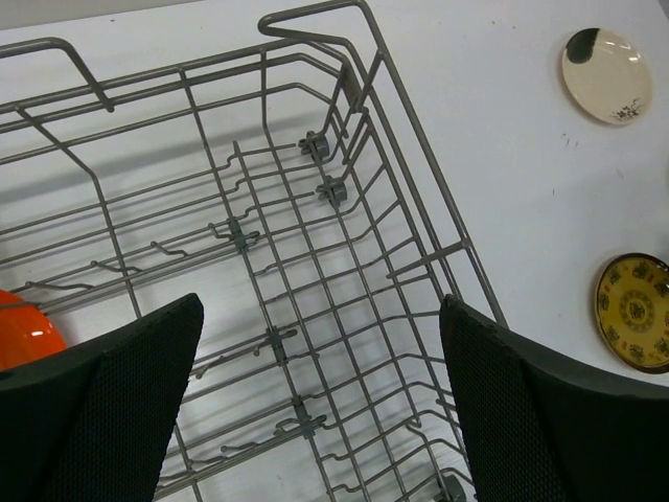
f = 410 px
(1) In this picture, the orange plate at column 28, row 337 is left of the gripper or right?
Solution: left
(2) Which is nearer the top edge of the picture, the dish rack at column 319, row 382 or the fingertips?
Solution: the fingertips
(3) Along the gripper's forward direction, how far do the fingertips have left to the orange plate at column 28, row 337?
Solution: 0.081m
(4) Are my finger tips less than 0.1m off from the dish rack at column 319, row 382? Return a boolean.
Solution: false
